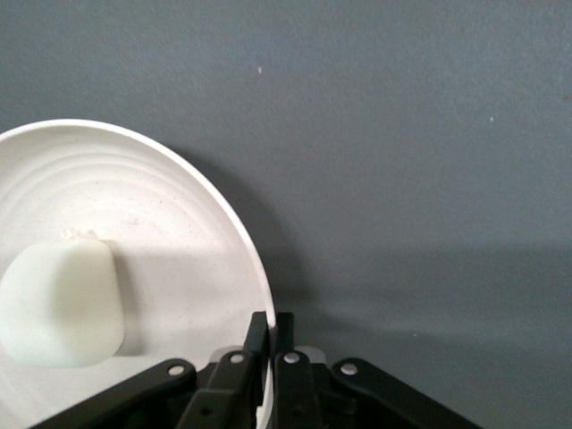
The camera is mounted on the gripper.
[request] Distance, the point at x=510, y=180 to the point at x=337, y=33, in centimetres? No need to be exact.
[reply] roughly 11 centimeters
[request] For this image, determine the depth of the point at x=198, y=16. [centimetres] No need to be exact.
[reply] That's 17 centimeters.
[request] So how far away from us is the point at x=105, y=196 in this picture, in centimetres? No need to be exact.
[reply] 17 centimeters.
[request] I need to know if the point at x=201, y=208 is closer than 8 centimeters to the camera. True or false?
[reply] False.
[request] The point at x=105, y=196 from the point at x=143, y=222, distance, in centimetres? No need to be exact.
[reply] Just about 2 centimeters.
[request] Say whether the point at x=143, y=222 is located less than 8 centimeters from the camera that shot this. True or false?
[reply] False.
